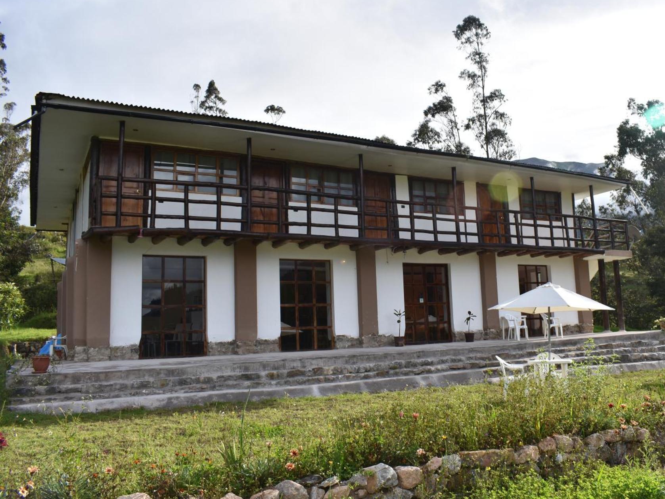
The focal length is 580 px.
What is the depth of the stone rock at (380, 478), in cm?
509.0
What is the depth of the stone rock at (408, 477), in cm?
519.9
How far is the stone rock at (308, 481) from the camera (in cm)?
489.1
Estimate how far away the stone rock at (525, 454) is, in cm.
580.1
